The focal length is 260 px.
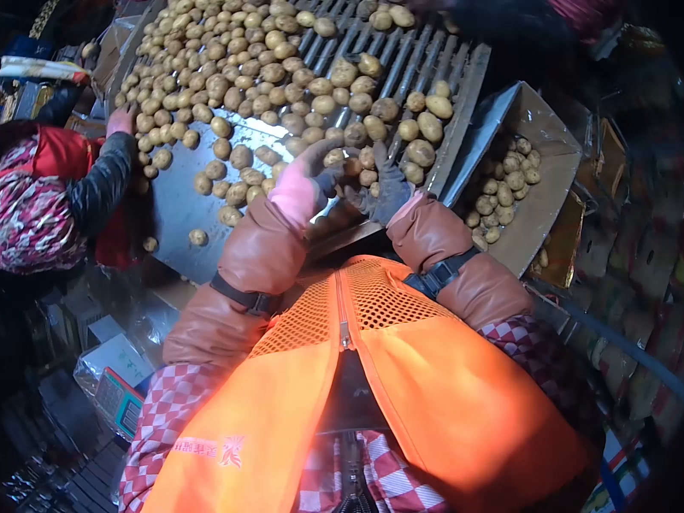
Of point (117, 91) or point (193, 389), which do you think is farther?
point (117, 91)

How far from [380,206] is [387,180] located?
43mm

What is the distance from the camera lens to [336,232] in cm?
50.6

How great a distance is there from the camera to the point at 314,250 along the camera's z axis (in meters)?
0.518

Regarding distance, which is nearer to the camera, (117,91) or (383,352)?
(383,352)

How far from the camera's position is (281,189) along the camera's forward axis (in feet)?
1.078

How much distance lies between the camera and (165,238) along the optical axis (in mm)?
584

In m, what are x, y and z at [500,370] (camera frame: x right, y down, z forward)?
(0.124, 0.088, 0.163)

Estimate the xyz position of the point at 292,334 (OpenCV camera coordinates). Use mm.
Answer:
(-50, 80, 260)

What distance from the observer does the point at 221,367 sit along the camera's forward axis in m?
0.267

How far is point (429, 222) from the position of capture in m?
0.354

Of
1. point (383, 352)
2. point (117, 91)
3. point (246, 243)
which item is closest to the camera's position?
point (383, 352)

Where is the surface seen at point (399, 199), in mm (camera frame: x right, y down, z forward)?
(87, -86, 385)

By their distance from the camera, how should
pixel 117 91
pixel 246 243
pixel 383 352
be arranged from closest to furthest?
1. pixel 383 352
2. pixel 246 243
3. pixel 117 91

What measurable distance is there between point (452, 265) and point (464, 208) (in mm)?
369

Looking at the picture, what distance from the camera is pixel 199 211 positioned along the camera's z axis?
0.559 meters

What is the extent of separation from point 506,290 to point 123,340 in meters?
1.332

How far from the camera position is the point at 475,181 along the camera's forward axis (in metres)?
0.613

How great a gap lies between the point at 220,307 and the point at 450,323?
257 mm

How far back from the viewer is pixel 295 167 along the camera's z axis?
1.092 feet

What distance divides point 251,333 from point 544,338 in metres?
0.344

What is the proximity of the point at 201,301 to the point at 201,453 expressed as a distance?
0.657 feet
